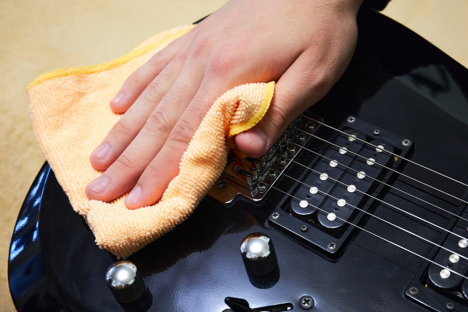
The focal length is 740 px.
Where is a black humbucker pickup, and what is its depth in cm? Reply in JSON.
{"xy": [339, 183], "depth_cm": 46.1}
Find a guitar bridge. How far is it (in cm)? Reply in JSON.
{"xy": [264, 167], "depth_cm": 47.4}
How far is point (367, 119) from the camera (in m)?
0.49
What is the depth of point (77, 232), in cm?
47.6
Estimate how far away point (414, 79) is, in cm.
50.7
